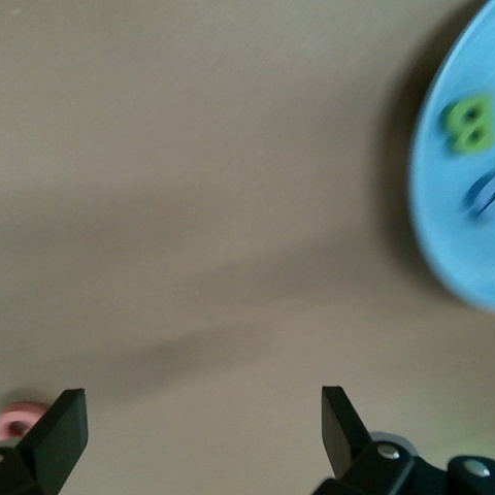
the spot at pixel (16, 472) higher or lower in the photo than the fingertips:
lower
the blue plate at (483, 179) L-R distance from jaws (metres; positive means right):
0.158
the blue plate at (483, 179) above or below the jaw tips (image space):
above
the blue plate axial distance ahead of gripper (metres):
0.076
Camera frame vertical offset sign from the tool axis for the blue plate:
up
